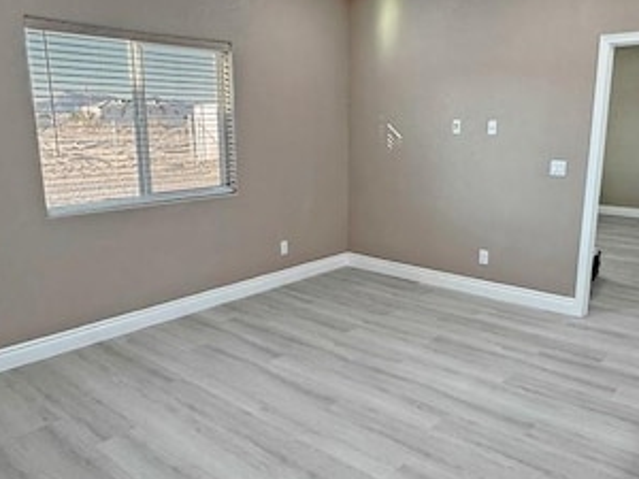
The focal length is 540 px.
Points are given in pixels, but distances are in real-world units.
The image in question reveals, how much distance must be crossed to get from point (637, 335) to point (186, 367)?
3.11 metres

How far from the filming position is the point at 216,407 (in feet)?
9.48

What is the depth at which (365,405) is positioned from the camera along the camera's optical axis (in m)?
2.87

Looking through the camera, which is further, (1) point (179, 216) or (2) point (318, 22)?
(2) point (318, 22)

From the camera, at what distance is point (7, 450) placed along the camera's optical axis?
8.44 feet

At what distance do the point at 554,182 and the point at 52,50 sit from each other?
3.58 metres

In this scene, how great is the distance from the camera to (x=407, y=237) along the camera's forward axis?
512 centimetres

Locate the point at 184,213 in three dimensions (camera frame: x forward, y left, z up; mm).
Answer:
(4189, 1013, 193)

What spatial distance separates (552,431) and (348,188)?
3378mm

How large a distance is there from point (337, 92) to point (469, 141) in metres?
1.41

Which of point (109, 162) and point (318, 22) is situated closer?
point (109, 162)

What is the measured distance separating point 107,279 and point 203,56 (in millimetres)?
1794

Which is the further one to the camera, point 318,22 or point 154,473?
point 318,22

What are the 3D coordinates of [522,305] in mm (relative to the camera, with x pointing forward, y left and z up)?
(4374, -1704, -549)

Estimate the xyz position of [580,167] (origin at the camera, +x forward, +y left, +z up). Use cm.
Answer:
(395, -197, 54)

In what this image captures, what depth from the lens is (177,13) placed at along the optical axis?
3.90 metres

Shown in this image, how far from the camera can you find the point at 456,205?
185 inches

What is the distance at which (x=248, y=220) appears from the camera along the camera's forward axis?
4.63m

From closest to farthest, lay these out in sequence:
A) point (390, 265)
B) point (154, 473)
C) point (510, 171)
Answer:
point (154, 473) → point (510, 171) → point (390, 265)

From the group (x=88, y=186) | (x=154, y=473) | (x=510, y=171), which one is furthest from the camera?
(x=510, y=171)

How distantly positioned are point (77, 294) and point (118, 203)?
67 centimetres

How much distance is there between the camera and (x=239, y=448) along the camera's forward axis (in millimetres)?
2528

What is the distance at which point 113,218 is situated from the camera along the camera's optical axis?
3805 mm
